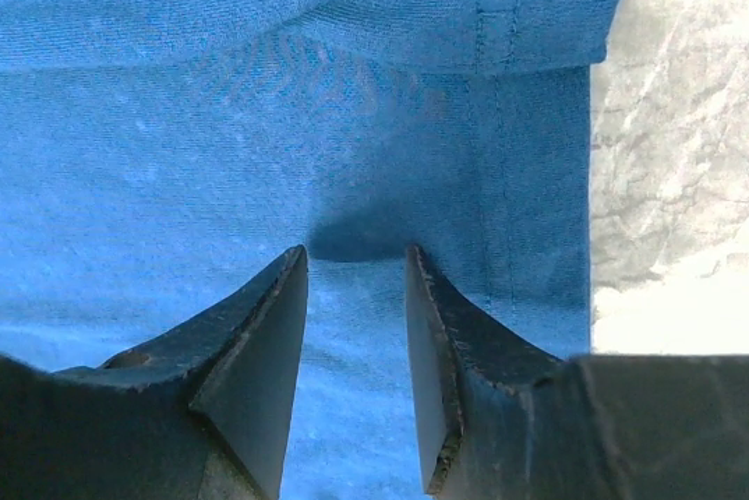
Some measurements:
Query: How far are you from the hem @ (502, 45)? Measure from the fingertips. Answer in m. Leave out the unit.
Result: 0.069
